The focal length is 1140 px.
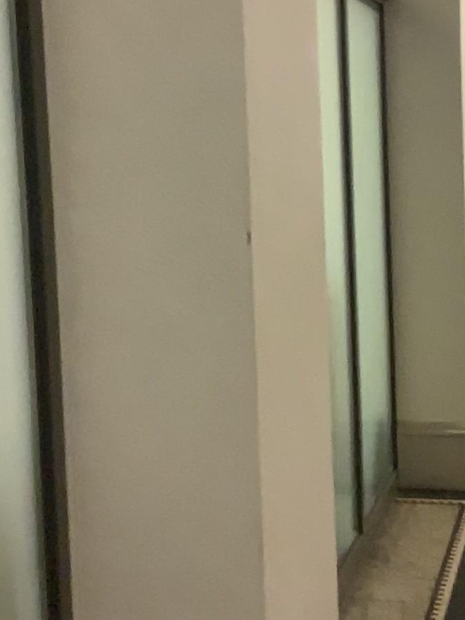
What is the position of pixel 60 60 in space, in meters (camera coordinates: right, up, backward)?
(-0.27, 0.40, -1.81)

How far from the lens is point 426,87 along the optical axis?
4872 mm

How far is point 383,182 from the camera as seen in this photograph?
4.79 m

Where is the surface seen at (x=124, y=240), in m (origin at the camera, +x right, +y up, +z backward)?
(-0.17, 0.11, -1.84)

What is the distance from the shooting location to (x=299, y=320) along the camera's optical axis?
198cm

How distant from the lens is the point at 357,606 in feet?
12.5

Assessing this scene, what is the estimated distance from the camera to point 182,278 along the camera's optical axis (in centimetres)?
182

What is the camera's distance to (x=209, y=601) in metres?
1.89

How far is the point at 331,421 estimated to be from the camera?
2755mm

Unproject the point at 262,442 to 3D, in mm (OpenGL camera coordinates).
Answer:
(49, -211, -1838)

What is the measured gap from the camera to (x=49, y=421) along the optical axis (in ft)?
6.33

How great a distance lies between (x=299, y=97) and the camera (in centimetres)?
187
